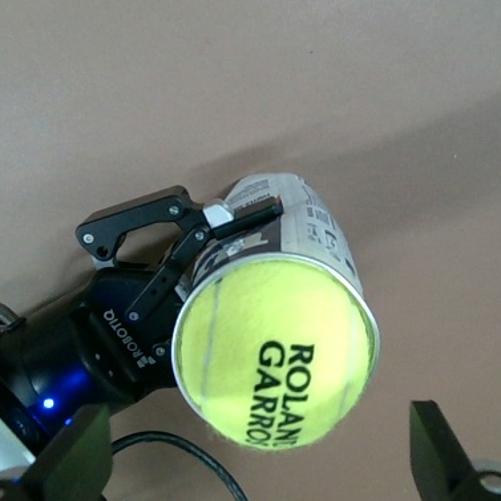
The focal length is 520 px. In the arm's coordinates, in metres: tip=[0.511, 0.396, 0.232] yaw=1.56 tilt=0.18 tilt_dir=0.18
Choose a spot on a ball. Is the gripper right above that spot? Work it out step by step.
Ball: pixel (274, 355)
Spot straight below the gripper: (262, 382)
Offset right in the image ≈ 0.005 m
Offset up in the image ≈ 0.009 m
Image right, in the arm's axes = (cos(yaw), sin(yaw)) = (cos(1.56), sin(1.56)) = (0.011, 1.000)
Image up, in the arm's axes = (-sin(yaw), cos(yaw)) = (-1.000, 0.011)
Move = offset right · image right + offset up · image up = 0.005 · (0.011, 1.000) + 0.009 · (-1.000, 0.011) = (-0.009, 0.005) m
Target = tip + move = (0.511, 0.396) + (-0.009, 0.005) = (0.502, 0.401) m
Distance to move = √((-0.009)² + 0.005²) = 0.010 m
Lined up (within 0.02 m)? 0.010 < 0.02, so yes
